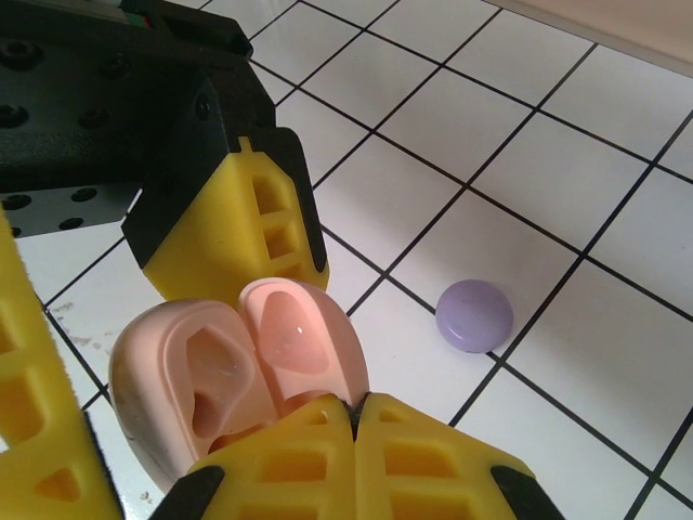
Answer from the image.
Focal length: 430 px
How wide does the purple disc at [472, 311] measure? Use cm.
Around 4.9 centimetres
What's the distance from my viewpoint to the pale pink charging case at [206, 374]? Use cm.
Around 8.1 centimetres
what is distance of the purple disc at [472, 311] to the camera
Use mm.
Around 276 millimetres
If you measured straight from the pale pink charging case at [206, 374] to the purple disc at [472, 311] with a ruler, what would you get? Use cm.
Around 22.3 centimetres
